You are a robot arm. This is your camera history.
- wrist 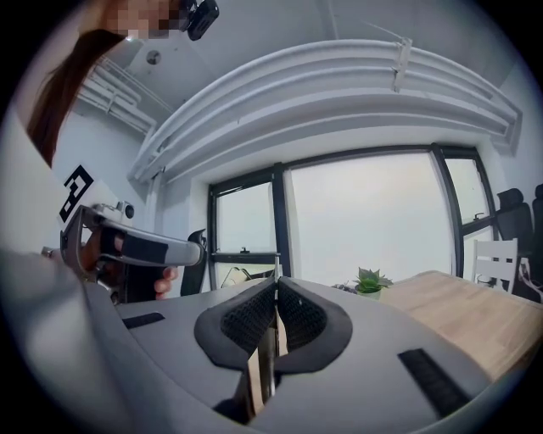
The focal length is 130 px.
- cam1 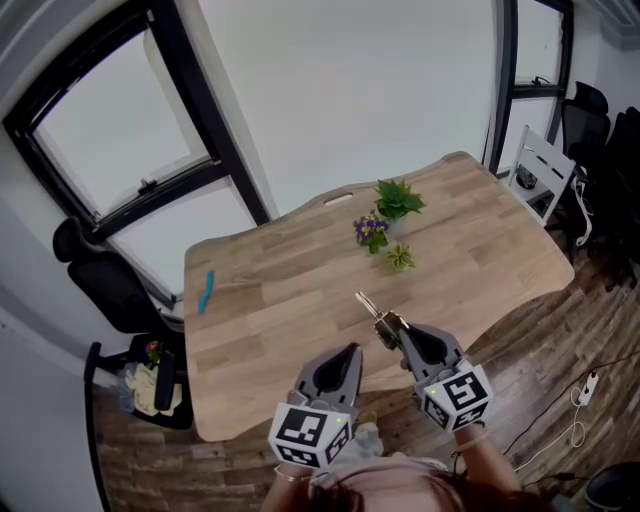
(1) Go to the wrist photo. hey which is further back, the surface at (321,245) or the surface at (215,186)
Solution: the surface at (215,186)
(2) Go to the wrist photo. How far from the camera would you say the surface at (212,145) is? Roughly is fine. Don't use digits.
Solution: one hundred fourteen centimetres
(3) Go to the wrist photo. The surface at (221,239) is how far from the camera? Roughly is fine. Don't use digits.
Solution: one hundred forty-one centimetres
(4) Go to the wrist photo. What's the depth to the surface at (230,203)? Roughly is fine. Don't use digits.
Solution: one hundred forty-one centimetres
